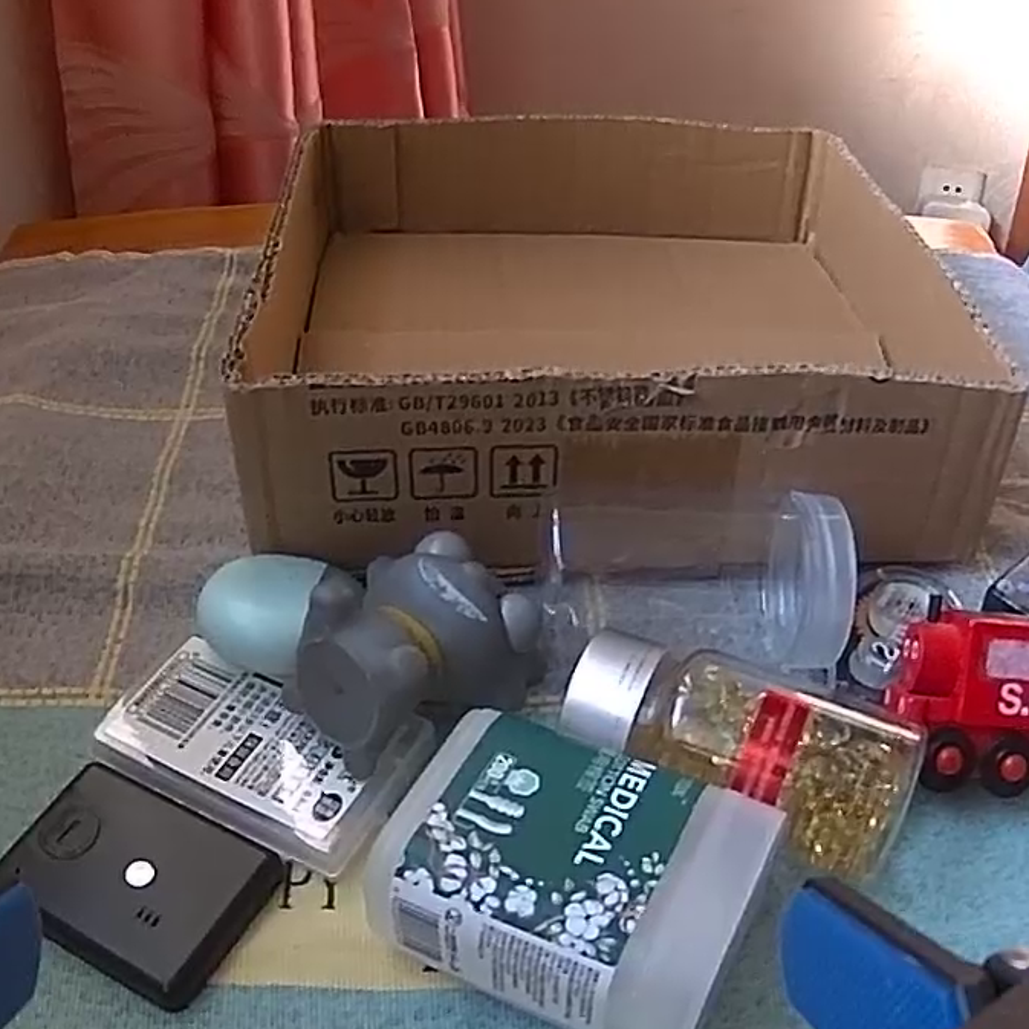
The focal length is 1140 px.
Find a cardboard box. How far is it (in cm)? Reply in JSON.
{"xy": [490, 318], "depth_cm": 47.4}
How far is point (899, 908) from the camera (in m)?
0.28
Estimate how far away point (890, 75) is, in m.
1.13
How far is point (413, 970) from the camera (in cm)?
27.4
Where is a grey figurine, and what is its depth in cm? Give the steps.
Position in the image: (430, 629)
Edges: (292, 698), (526, 592)
Size in the image = √((526 − 292)² + (698 − 592)²) = 257 px
Real size ≈ 7.1 cm
Distance = focal length × real size / size in the image = 1140 × 7.1 / 257 = 31.5 cm
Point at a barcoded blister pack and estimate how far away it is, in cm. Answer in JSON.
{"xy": [210, 733], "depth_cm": 31.9}
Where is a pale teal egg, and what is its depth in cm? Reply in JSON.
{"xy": [253, 607], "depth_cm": 32.5}
